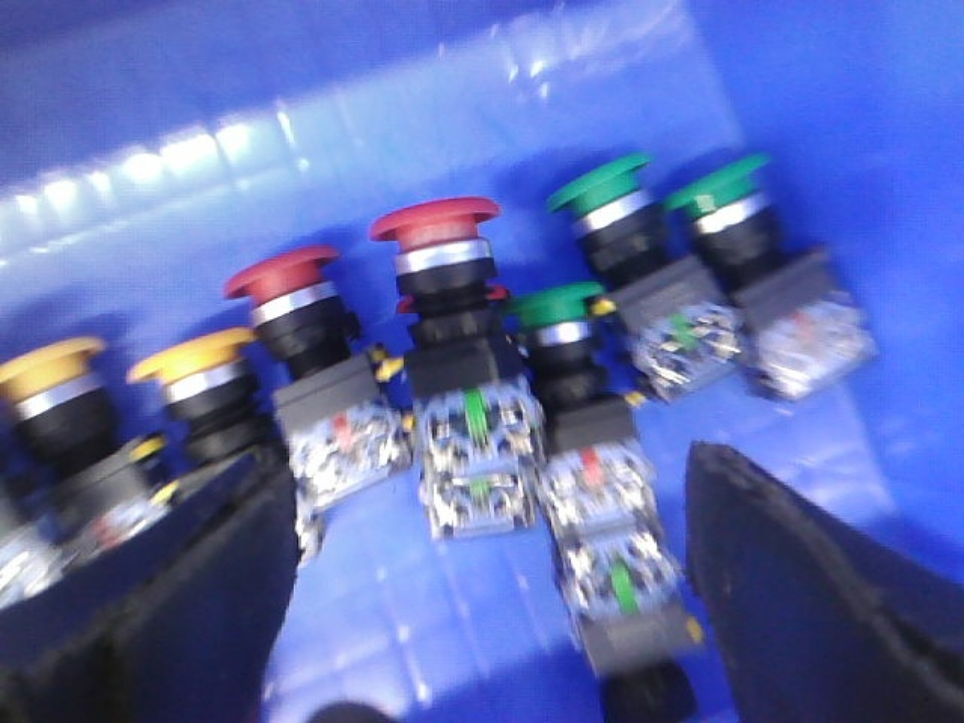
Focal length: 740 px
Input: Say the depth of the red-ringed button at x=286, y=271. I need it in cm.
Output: 22.5 cm
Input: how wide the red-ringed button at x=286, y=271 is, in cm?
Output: 1.2 cm
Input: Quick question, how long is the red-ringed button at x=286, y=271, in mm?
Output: 37 mm
